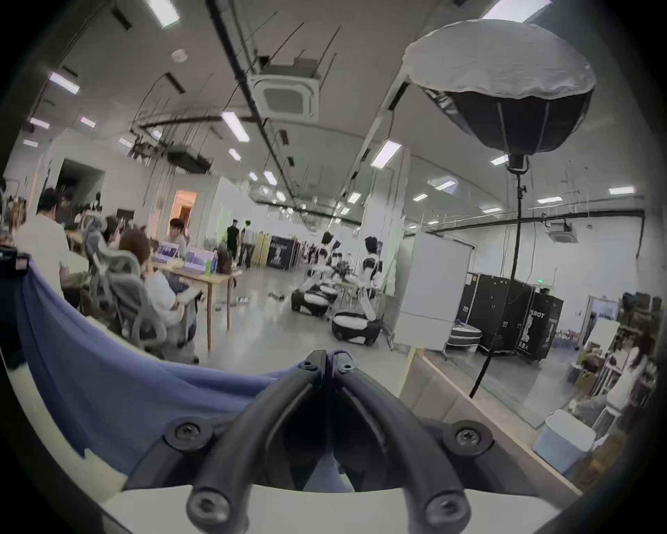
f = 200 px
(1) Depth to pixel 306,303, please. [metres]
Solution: Roughly 3.328 m
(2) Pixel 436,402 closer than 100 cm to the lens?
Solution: Yep
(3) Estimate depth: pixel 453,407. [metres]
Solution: Roughly 0.476 m
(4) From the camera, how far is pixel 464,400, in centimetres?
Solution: Roughly 46.8 cm
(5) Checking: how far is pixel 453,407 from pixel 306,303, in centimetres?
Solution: Roughly 298.4 cm
